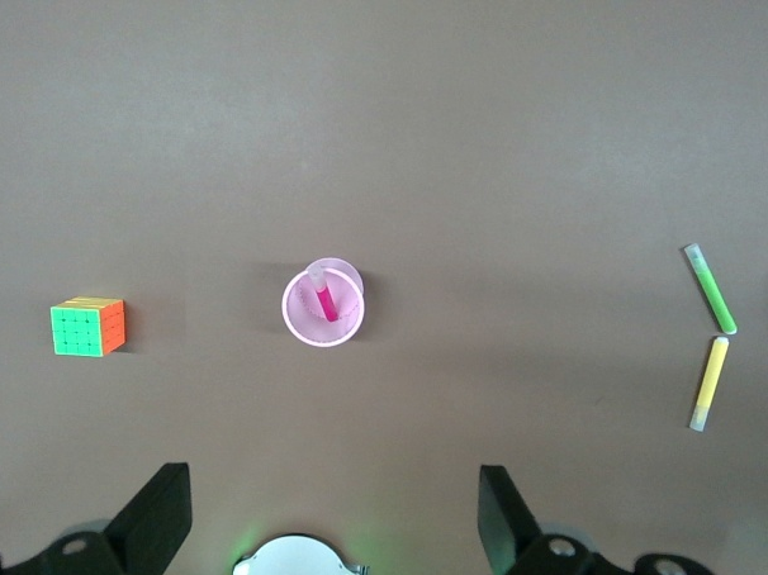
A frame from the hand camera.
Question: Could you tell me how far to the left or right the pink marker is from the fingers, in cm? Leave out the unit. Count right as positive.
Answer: -4.6

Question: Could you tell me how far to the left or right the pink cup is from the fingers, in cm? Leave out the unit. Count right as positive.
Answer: -6.8

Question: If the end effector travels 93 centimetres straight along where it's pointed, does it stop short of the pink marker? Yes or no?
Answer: No

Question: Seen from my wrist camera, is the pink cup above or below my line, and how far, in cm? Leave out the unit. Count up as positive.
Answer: +2.4

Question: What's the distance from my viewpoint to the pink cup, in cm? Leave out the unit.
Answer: 60.0

